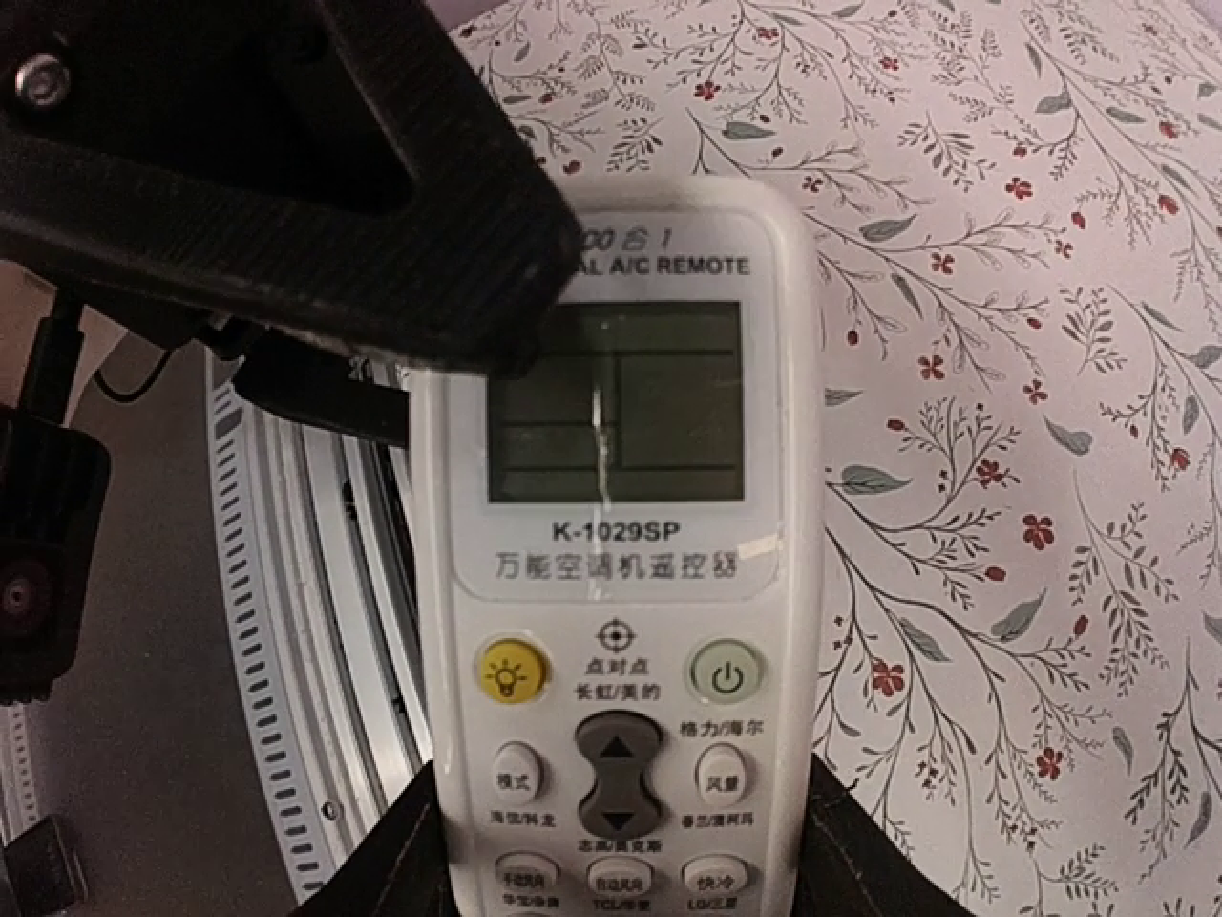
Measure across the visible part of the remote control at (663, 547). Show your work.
Real span ≈ 4.7 cm
Opposite edges: (417, 547), (821, 547)
Span in the image = 821 − 417 = 404 px
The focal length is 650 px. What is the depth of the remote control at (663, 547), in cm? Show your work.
Distance = focal length × real span ÷ span in the image = 650 × 4.7 ÷ 404 = 7.6 cm
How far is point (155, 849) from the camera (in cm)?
31.5
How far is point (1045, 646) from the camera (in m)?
0.234
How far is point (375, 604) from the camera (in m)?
0.327
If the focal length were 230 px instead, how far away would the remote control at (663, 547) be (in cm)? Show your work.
Distance = focal length × real span ÷ span in the image = 230 × 4.7 ÷ 404 = 2.7 cm
